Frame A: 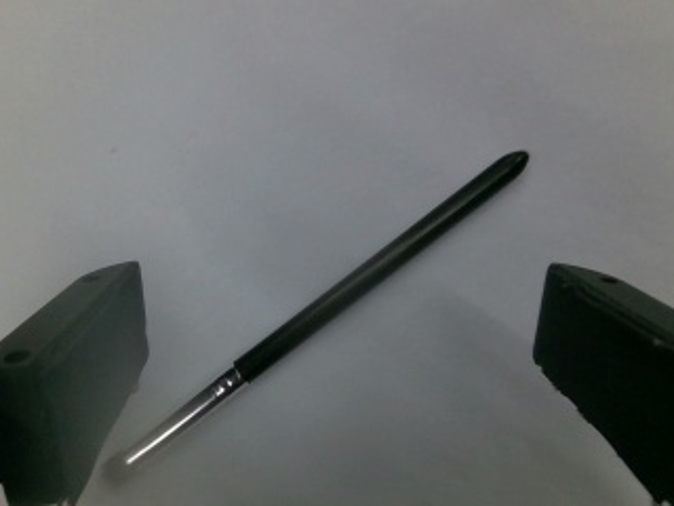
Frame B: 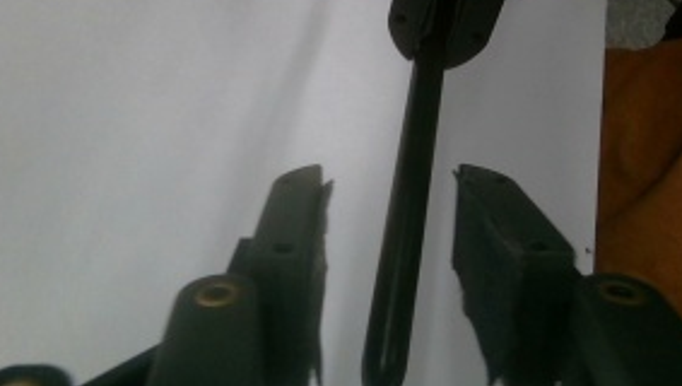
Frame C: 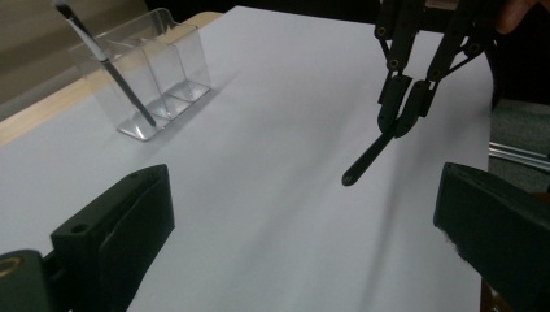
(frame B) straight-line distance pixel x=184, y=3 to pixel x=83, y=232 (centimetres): 9.7
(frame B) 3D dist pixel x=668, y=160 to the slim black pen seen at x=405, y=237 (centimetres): 21.8
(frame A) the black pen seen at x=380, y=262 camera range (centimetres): 13.4
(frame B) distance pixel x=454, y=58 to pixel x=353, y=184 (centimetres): 7.0
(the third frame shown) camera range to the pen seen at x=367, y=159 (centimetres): 16.9
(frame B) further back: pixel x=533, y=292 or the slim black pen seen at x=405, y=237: slim black pen seen at x=405, y=237
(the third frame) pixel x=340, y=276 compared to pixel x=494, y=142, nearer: pixel x=340, y=276
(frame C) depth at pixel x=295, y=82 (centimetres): 39.7
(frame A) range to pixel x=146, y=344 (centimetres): 9.7
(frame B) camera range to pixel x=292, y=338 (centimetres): 7.8
